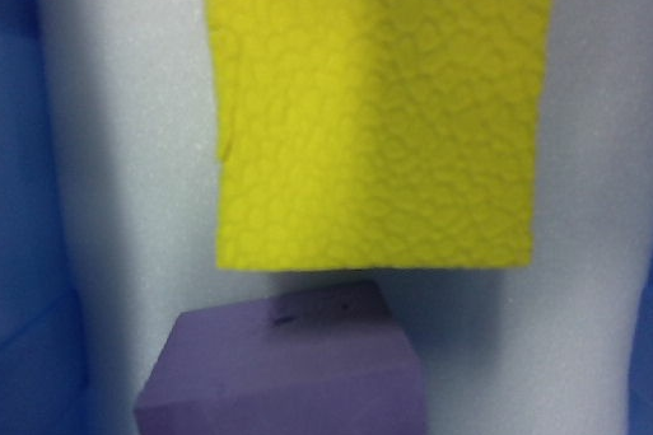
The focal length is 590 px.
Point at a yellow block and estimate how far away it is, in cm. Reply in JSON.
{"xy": [378, 83], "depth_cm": 10.6}
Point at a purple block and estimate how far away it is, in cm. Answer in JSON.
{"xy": [283, 406], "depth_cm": 12.6}
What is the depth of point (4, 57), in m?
0.148
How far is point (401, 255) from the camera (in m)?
0.113
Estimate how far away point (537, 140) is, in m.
0.163
